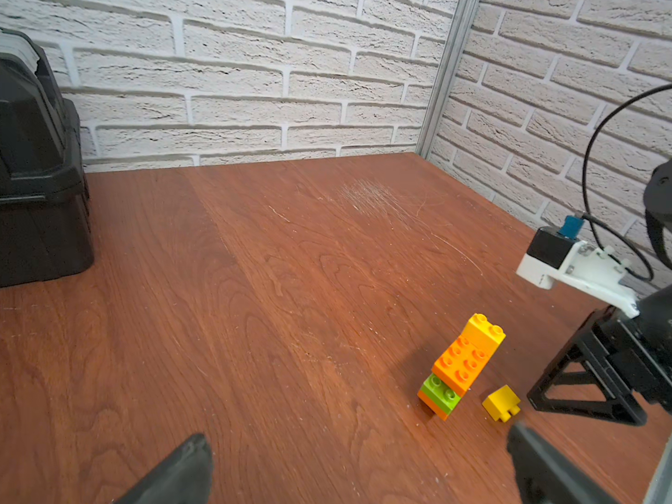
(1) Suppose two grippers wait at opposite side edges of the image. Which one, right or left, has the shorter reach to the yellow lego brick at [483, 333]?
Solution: right
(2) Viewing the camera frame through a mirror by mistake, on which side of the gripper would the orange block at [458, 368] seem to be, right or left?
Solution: left
